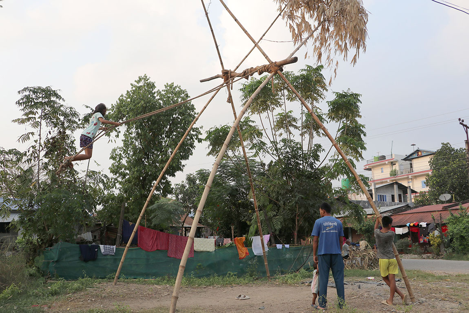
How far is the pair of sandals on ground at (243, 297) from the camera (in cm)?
686.3
